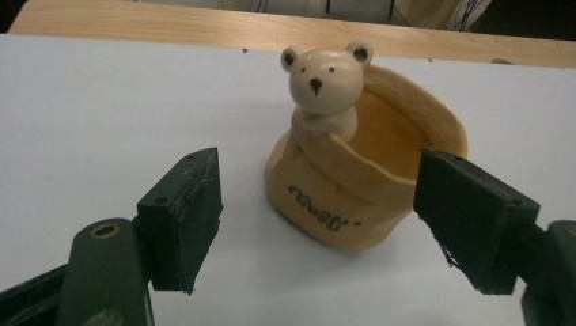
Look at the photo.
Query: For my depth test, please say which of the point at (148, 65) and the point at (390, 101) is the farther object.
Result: the point at (148, 65)
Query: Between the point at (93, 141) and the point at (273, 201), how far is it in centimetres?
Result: 12.1 centimeters
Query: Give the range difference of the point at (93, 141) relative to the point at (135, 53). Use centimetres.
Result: -5.4 centimeters
